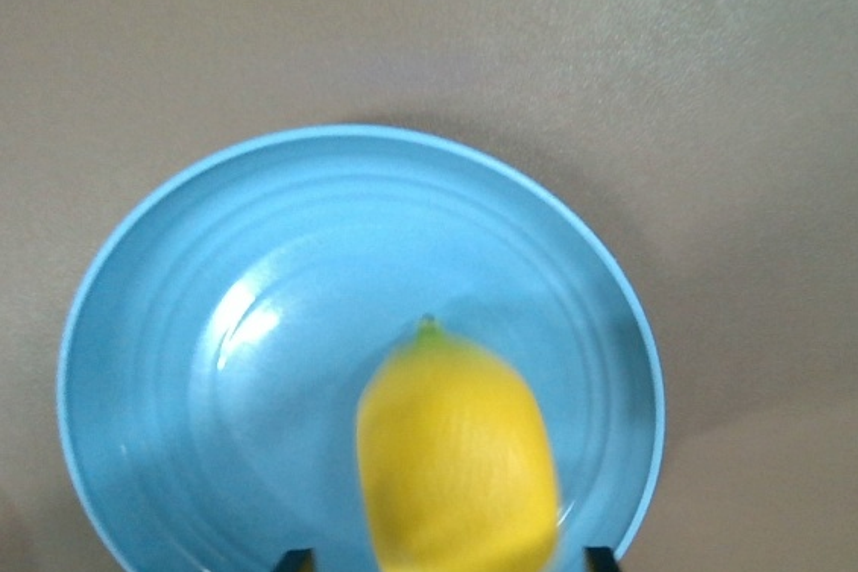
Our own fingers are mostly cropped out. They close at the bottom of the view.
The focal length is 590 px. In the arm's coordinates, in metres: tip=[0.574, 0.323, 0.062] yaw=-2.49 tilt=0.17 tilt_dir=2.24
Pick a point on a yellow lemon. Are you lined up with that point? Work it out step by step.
Yellow lemon: at (456, 495)
Spot straight below the gripper: (453, 530)
Error right in the image: about 0.001 m
Error up in the image: about 0.011 m
Image right, in the arm's axes = (cos(yaw), sin(yaw)) = (cos(-2.49), sin(-2.49)) = (-0.795, -0.606)
Image up, in the arm's axes = (-sin(yaw), cos(yaw)) = (0.606, -0.795)
Move = error right * image right + error up * image up = 0.001 * (-0.795, -0.606) + 0.011 * (0.606, -0.795) = (0.006, -0.009) m
Target = tip + move = (0.574, 0.323) + (0.006, -0.009) = (0.580, 0.314) m
Distance to move = sqrt(0.006^2 + (-0.009)^2) = 0.011 m
Lined up (within 0.02 m)? 0.011 < 0.02, so yes
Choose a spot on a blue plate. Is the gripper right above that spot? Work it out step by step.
Blue plate: at (182, 366)
Spot straight below the gripper: (453, 530)
Error right in the image: about -0.100 m
Error up in the image: about 0.041 m
Image right, in the arm's axes = (cos(yaw), sin(yaw)) = (cos(-2.49), sin(-2.49)) = (-0.795, -0.606)
Image up, in the arm's axes = (-sin(yaw), cos(yaw)) = (0.606, -0.795)
Move = error right * image right + error up * image up = -0.100 * (-0.795, -0.606) + 0.041 * (0.606, -0.795) = (0.104, 0.028) m
Target = tip + move = (0.574, 0.323) + (0.104, 0.028) = (0.678, 0.351) m
Distance to move = sqrt(0.104^2 + 0.028^2) = 0.108 m
Lined up (within 0.02 m)? 0.108 >= 0.02, so no
